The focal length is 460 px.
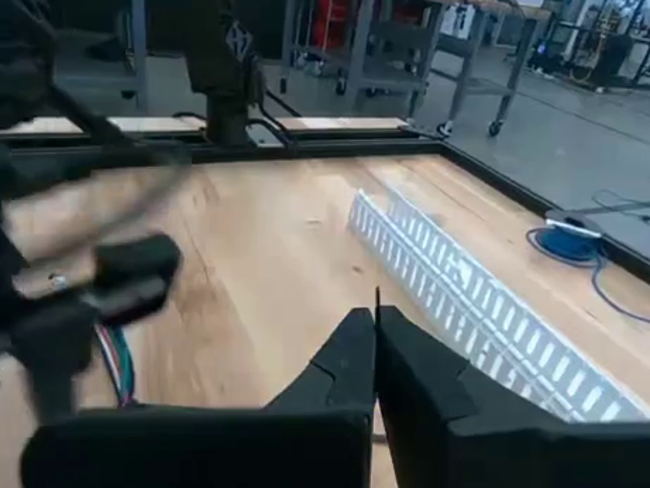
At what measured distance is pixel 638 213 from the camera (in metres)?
2.699

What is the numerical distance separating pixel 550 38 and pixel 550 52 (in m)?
0.140

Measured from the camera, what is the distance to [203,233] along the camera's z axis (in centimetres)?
46.8

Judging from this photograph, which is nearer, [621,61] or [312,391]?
[312,391]

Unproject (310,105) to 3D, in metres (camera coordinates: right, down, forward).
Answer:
(-0.102, -1.015, 3.338)

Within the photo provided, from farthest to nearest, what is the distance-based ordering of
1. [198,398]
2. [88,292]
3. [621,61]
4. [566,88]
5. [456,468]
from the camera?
1. [566,88]
2. [621,61]
3. [198,398]
4. [88,292]
5. [456,468]

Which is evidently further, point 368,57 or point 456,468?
point 368,57

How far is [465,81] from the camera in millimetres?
3354

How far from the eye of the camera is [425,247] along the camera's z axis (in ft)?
1.574

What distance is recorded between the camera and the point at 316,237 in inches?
19.40

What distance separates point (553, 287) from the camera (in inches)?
19.00

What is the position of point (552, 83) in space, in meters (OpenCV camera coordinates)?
(2.757, -1.944, 5.487)

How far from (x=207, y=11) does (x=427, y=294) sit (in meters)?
0.389

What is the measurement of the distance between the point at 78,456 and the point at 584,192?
10.762ft

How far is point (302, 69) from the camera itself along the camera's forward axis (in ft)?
12.880

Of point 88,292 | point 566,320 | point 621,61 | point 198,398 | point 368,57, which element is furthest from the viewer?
point 621,61

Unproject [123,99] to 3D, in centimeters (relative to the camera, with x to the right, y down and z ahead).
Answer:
(-122.6, -88.0, 277.3)

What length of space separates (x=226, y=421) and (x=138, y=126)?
729mm

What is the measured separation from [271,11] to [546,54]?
3.035 meters

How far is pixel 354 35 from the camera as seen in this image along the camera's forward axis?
2.848 m

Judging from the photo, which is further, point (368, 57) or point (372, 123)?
point (368, 57)

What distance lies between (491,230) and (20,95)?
1.642ft

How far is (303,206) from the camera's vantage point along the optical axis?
54.8 cm
